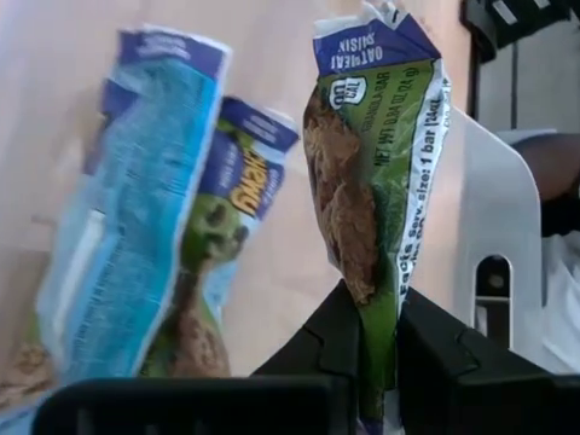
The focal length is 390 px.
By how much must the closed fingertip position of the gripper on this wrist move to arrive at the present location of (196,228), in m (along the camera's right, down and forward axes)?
(-0.051, -0.017, 0.019)

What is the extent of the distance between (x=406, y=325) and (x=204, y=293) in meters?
0.07

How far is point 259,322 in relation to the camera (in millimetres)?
174

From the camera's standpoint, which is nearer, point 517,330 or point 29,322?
point 29,322

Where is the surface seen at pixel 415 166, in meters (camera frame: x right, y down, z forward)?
(0.025, -0.010, 0.076)

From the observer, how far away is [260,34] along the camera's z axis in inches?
7.63

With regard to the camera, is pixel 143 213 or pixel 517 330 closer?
pixel 143 213

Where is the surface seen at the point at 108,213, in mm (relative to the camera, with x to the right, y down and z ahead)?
(-50, -1, 113)

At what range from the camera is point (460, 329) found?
72mm

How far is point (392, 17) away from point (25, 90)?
12.3 centimetres

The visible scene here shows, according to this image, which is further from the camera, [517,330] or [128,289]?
[517,330]

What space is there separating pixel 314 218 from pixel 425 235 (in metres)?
0.09

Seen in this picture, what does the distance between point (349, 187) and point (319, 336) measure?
3.1cm

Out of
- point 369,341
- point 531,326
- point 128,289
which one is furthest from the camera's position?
point 531,326

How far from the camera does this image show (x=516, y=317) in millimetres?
168

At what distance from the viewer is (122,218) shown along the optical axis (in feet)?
0.37

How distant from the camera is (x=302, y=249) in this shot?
192 millimetres

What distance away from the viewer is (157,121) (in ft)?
0.38

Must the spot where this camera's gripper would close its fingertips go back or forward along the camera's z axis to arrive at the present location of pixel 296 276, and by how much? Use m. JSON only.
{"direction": "forward", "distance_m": 0.080}

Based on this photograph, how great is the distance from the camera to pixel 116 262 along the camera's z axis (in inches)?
4.43

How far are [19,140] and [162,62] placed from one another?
0.187 ft

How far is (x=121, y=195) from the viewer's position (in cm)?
11.4

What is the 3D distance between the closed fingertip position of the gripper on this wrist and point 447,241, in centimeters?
17.4

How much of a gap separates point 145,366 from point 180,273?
1.11 inches

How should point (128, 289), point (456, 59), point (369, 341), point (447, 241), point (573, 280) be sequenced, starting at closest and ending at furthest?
point (369, 341) → point (128, 289) → point (447, 241) → point (456, 59) → point (573, 280)

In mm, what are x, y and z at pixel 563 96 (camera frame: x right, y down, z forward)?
(1987, -886, 2640)

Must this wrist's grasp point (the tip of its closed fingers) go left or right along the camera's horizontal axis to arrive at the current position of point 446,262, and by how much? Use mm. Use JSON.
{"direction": "right", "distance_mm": 84}
